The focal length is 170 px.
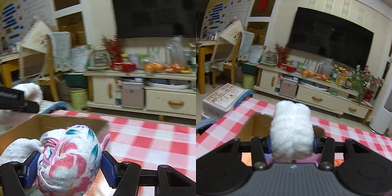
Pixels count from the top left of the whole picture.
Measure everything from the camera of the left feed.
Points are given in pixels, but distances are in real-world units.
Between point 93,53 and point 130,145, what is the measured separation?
1.411 meters

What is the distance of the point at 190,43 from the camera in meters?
1.362

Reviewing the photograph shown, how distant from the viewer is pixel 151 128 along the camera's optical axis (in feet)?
1.716

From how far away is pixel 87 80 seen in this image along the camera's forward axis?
1.755m

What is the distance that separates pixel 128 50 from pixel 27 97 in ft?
5.197

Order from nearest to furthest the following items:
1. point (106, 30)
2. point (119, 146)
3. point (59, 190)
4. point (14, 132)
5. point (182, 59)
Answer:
point (59, 190) < point (14, 132) < point (119, 146) < point (182, 59) < point (106, 30)

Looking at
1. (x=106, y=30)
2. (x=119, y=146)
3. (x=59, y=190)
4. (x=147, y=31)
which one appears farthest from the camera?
(x=106, y=30)

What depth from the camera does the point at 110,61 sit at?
165.4cm

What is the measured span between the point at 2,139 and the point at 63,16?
1912mm

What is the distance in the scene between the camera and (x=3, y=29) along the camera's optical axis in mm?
2458

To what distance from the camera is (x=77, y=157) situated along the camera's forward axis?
0.106 meters

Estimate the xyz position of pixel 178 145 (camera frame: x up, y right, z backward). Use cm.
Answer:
(-12.3, 22.4, -41.7)

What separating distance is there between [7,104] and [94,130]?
241 millimetres

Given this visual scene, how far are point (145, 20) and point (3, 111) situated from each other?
1574mm

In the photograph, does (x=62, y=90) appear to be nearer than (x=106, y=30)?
No

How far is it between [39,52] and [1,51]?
62.87 inches

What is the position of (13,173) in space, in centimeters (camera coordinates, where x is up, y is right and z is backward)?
(-3.7, -4.1, -7.1)

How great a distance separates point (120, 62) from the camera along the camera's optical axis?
1.640 metres

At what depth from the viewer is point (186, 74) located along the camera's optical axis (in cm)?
125.9

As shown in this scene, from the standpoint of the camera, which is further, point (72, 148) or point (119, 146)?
point (119, 146)

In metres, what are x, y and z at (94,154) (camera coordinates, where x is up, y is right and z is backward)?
(-0.039, -0.001, -0.112)

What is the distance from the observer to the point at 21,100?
180mm

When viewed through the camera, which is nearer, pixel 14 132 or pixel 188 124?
pixel 14 132
